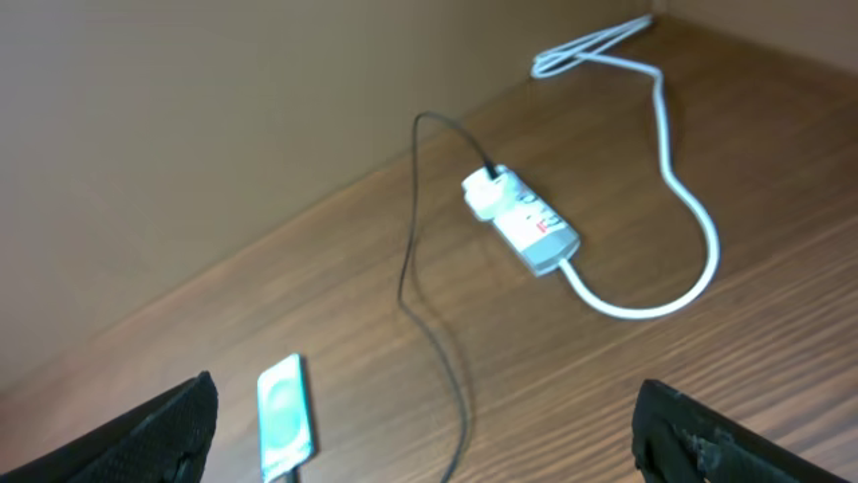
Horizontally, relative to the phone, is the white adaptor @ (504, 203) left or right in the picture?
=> right
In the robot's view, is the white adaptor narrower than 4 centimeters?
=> No
